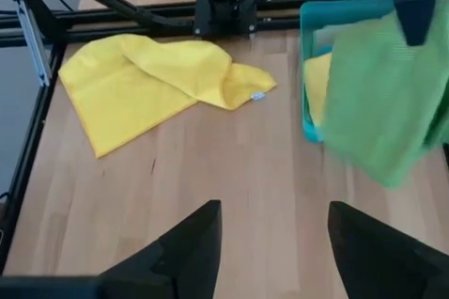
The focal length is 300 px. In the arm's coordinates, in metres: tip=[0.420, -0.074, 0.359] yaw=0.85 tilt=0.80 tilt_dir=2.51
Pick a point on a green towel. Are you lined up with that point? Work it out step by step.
Green towel: at (413, 100)
Spot straight below the gripper: (266, 288)
Gap right in the image: about 0.131 m
Gap up in the image: about 0.135 m
Image right, in the arm's axes = (cos(yaw), sin(yaw)) = (cos(0.85), sin(0.85)) = (0.660, 0.751)
Image up, in the arm's axes = (-sin(yaw), cos(yaw)) = (-0.751, 0.660)
Move = gap right * image right + gap up * image up = 0.131 * (0.660, 0.751) + 0.135 * (-0.751, 0.660) = (-0.015, 0.187) m
Target = tip + move = (0.420, -0.074) + (-0.015, 0.187) = (0.405, 0.113) m
Length of the move = sqrt((-0.015)^2 + 0.187^2) = 0.188 m
Lined up (within 0.02 m)? 0.188 >= 0.02, so no
